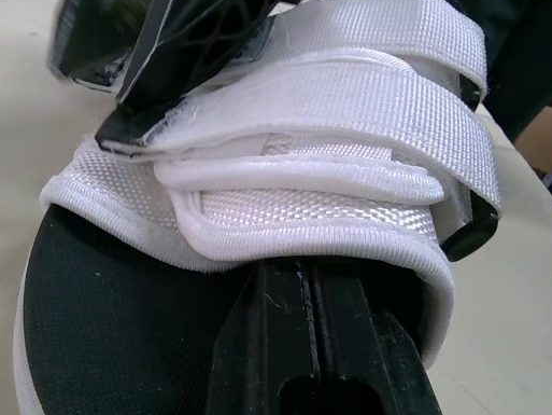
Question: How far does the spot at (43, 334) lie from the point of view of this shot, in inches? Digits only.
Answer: 3.4

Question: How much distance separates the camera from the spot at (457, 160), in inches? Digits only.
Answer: 3.3

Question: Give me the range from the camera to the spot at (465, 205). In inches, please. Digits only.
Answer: 3.5

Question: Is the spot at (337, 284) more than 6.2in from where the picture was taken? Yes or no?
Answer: no

